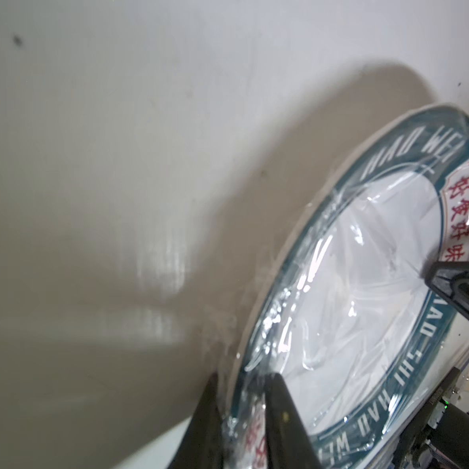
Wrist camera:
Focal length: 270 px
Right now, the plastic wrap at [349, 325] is 0.060m from the gripper tips.
